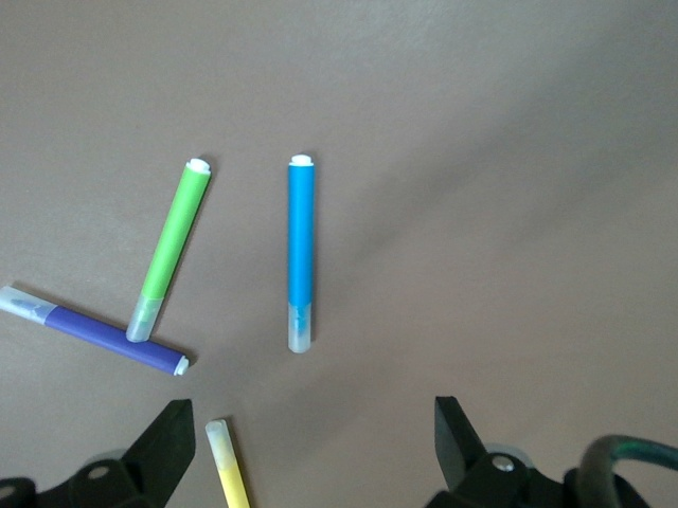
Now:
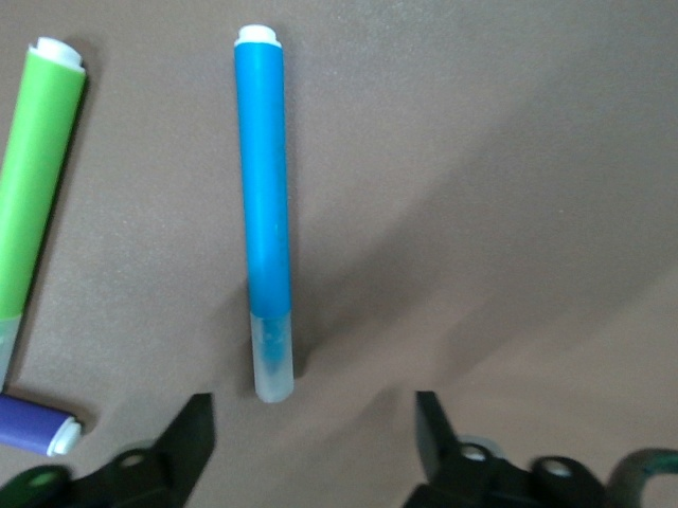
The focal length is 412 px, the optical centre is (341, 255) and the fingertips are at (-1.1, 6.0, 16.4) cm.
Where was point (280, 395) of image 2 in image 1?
[302, 349]
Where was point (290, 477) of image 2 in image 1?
[305, 399]
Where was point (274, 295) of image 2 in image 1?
[302, 294]
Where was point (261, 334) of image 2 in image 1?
[293, 315]
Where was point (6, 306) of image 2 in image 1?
[157, 292]
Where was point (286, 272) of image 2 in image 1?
[309, 282]
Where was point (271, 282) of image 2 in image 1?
[301, 287]
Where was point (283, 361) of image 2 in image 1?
[305, 330]
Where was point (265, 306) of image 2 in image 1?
[297, 300]
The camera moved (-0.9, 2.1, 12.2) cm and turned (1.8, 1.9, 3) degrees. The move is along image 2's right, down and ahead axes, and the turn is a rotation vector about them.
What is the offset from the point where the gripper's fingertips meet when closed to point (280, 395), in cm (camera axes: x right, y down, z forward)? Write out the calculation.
Match in image 1: (302, 349)
Lens distortion: small
Without the rotation = (302, 349) rotated by (-1.8, -1.9, -3) degrees = (293, 365)
Disparity in y = 365 − 395 = -30 px
Pixels from centre = 365 − 255 = 110 px
Depth = (focal length × move down − pixels from centre × move ahead) / disparity = (412 × 2.1 − 110 × 12.2) / (-30) = (865.2 − 1342) / (-30) = -476.8 / (-30) = 15.9 cm
Right of the camera = (x − centre x) × depth / focal length = (280 − 341) × 15.9 / 412 = -2.4 cm
Down from the camera = (y − centre y) × depth / focal length = (395 − 255) × 15.9 / 412 = 5.4 cm
Offset = (right, down, depth) − fingertips = (-2.4, 5.4, 15.9) − (-1.1, 6.0, 16.4) = (-1.3, -0.6, -0.5) cm
Between the fingers? yes
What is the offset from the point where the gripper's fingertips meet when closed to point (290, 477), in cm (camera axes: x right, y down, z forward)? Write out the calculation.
Match in image 1: (305, 399)
Lens distortion: small
Without the rotation = (305, 399) rotated by (-1.8, -1.9, -3) degrees = (299, 416)
Disparity in y = 416 − 477 = -61 px
Pixels from centre = 416 − 255 = 161 px
Depth = (focal length × move down − pixels from centre × move ahead) / disparity = (412 × 2.1 − 161 × 12.2) / (-61) = (865.2 − 1964.2) / (-61) = -1099 / (-61) = 18.0 cm
Right of the camera = (x − centre x) × depth / focal length = (290 − 341) × 18.0 / 412 = -2.2 cm
Down from the camera = (y − centre y) × depth / focal length = (477 − 255) × 18.0 / 412 = 9.7 cm
Offset = (right, down, depth) − fingertips = (-2.2, 9.7, 18.0) − (-1.1, 6.0, 16.4) = (-1.1, 3.7, 1.6) cm
Between the fingers? no
